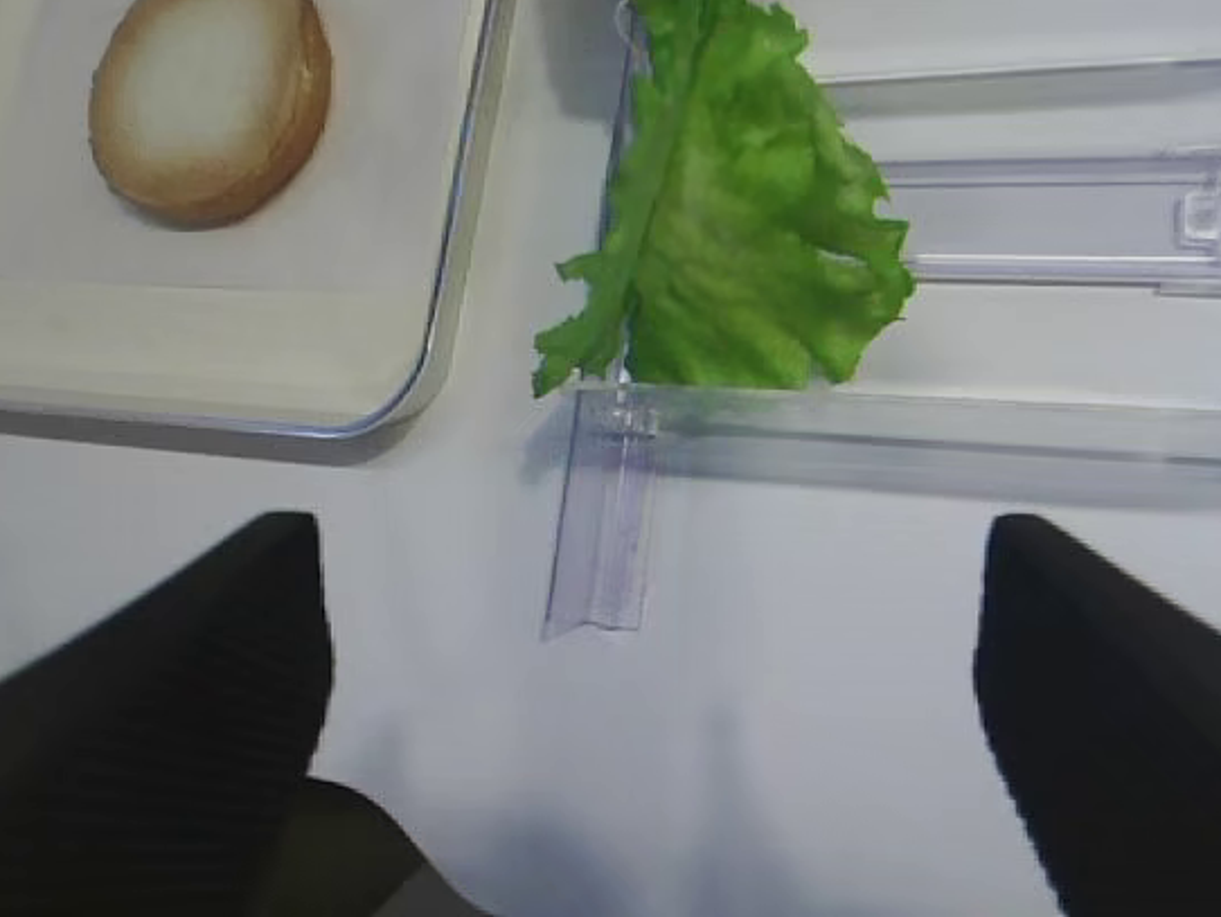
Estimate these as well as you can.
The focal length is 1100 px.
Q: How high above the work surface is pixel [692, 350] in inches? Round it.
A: 1 in
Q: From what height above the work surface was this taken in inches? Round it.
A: 11 in
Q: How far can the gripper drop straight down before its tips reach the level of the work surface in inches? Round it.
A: 7 in
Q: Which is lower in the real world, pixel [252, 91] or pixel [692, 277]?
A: pixel [252, 91]
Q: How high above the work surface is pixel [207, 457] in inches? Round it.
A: 0 in
